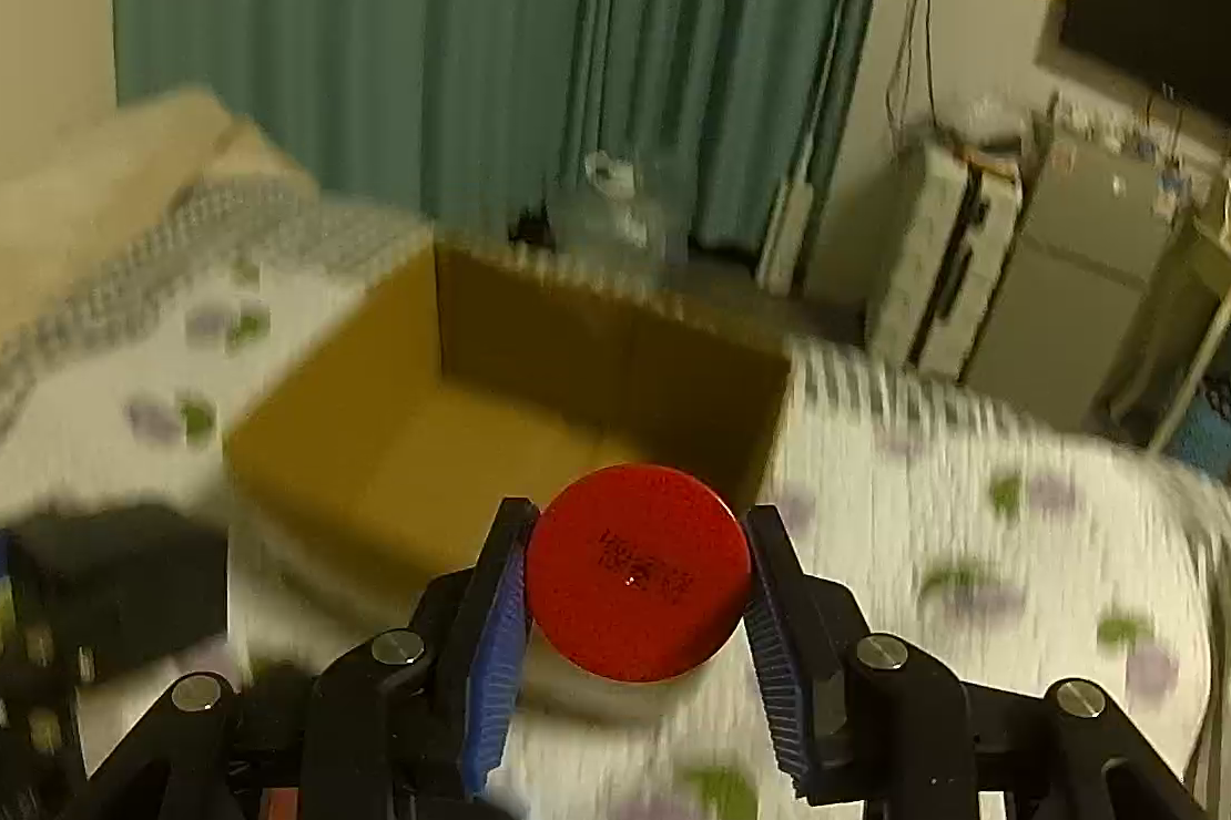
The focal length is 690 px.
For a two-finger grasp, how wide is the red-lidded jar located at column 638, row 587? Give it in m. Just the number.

0.032

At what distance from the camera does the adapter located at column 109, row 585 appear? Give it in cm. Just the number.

12.4

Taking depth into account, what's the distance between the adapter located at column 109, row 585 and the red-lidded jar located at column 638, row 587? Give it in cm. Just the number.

13.7

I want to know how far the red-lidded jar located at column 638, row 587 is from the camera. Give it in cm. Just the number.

9.4

